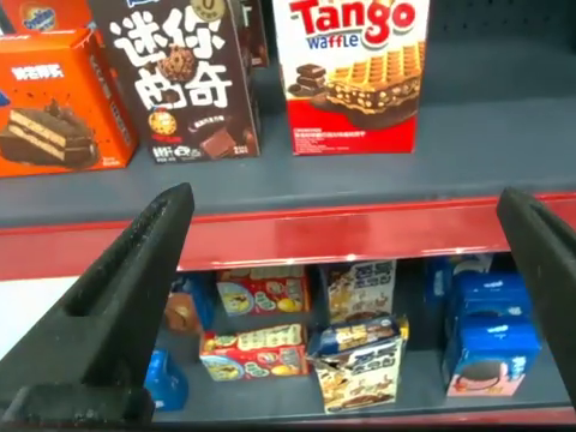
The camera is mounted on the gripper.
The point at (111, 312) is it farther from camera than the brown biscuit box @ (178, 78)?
No
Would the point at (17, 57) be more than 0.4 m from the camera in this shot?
No
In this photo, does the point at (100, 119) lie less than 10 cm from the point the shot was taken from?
No
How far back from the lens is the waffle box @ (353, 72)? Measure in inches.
Maybe 10.9 in.
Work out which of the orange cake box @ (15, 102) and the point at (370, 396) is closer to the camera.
The orange cake box @ (15, 102) is the nearer one.
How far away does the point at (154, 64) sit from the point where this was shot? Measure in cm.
The point at (154, 64) sits about 28.0 cm away.
